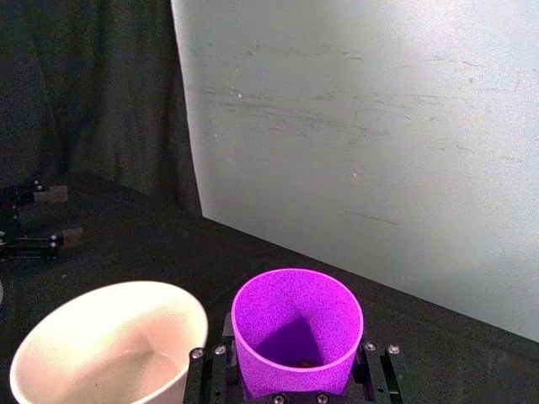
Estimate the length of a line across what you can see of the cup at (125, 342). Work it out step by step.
Actual size ≈ 13.5 cm
Endpoints: (23, 342), (205, 342)
Apparent size = 205 − 23 = 182 px
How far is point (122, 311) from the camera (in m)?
0.306
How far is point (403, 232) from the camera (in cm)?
71.4
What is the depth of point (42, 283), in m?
0.439
